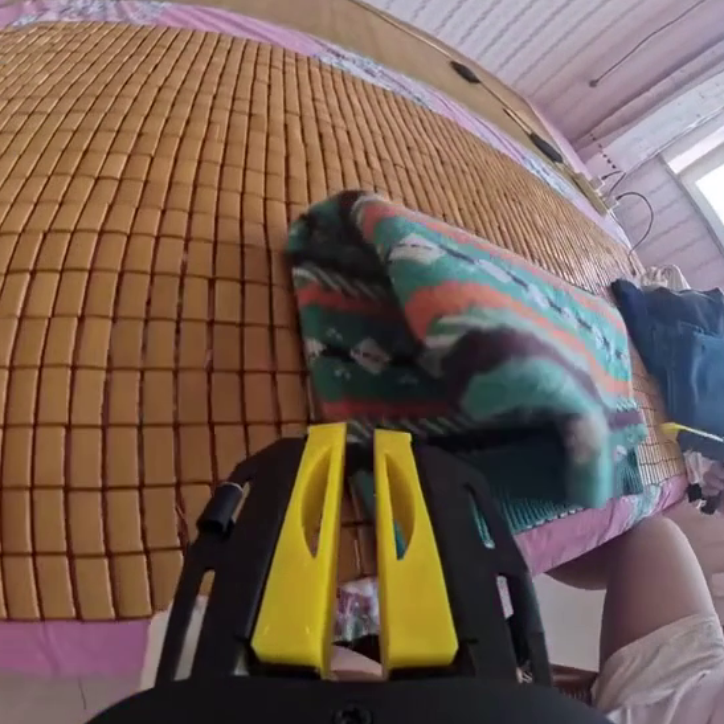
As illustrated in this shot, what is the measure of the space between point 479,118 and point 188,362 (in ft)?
3.248

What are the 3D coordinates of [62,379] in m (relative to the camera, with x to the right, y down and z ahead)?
(-0.177, 0.003, 0.179)

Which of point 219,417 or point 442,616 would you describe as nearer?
point 442,616

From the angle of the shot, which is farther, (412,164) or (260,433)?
(412,164)

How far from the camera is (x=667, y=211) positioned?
1.461 metres

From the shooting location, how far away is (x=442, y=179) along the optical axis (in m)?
0.533

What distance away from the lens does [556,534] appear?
324 mm

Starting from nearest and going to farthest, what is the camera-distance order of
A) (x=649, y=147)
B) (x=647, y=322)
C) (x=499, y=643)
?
(x=499, y=643) → (x=647, y=322) → (x=649, y=147)

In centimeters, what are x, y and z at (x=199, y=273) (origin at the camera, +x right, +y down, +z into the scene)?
(-11.7, -6.7, 25.5)

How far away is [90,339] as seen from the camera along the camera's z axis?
0.646 feet

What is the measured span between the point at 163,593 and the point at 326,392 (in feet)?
0.510

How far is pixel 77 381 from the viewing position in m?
0.183

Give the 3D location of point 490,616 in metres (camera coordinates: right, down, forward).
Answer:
(0.025, 0.048, 0.058)

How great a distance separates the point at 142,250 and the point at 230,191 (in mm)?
108

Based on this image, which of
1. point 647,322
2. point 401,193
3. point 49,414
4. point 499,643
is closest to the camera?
point 499,643

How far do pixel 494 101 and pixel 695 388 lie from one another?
1.074 meters

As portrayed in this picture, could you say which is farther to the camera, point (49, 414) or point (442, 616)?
point (49, 414)

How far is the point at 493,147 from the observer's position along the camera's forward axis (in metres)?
0.774

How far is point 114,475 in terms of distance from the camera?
0.568ft

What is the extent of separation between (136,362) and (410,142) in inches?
20.80

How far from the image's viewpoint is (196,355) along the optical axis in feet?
0.750

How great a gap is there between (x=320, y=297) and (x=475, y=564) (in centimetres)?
21.8

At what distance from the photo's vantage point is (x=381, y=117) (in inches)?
21.32
